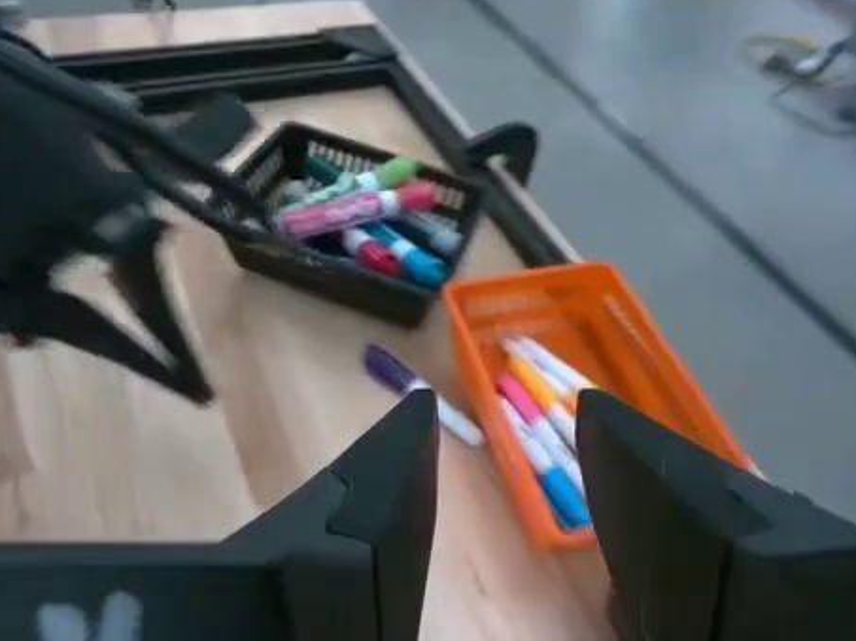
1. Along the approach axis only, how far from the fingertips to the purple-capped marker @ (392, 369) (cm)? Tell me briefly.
22.8 cm from the fingertips.
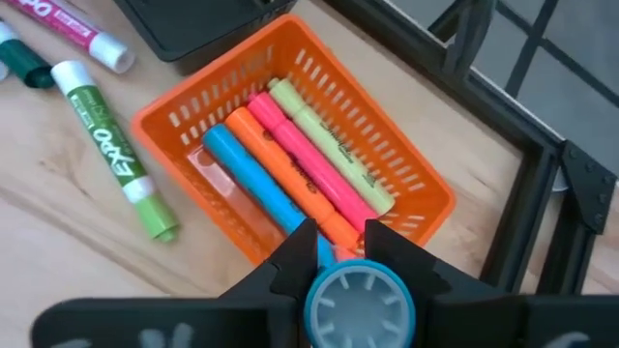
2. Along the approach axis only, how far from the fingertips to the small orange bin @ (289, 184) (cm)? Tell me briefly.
9.2 cm from the fingertips.
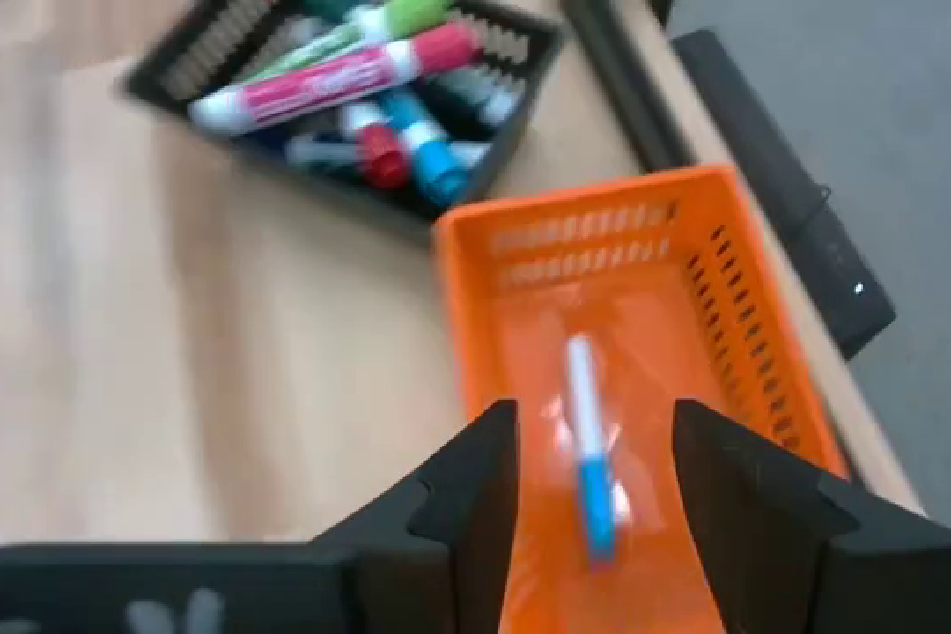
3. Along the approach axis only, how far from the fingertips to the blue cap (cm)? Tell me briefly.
8.1 cm from the fingertips.
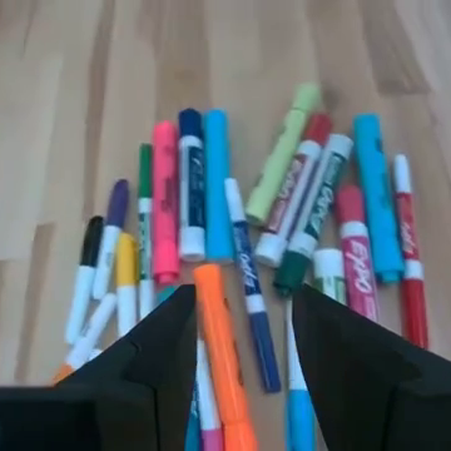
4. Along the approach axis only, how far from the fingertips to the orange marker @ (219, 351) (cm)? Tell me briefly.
10.1 cm from the fingertips.
